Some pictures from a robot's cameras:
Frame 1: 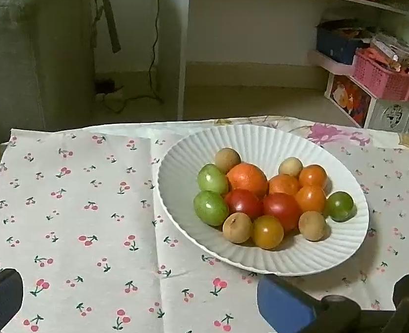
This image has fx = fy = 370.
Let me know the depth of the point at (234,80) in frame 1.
1.445 meters
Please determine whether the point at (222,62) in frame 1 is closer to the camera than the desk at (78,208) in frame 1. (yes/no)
no
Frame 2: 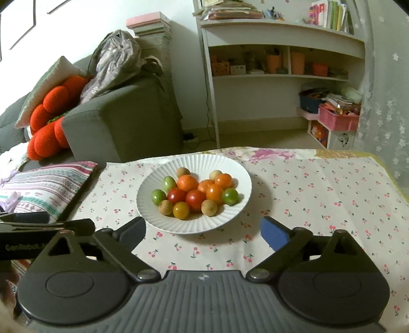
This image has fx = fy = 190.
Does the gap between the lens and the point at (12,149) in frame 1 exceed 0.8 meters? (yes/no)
no
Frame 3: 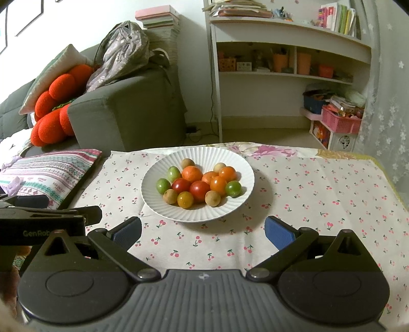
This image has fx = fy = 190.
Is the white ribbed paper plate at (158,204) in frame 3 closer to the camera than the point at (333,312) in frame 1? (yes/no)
no
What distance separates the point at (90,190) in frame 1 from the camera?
0.380 meters
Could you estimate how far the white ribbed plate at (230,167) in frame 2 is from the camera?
0.384 meters
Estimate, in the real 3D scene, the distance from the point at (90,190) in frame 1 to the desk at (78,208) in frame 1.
0.028 meters
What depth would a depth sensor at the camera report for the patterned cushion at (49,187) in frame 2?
0.375 meters
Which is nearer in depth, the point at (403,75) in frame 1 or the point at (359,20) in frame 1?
the point at (403,75) in frame 1
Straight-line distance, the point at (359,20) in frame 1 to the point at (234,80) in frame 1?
0.582 meters
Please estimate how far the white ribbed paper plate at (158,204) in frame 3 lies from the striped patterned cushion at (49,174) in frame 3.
0.339 meters
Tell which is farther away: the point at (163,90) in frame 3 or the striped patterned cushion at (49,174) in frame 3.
the point at (163,90) in frame 3
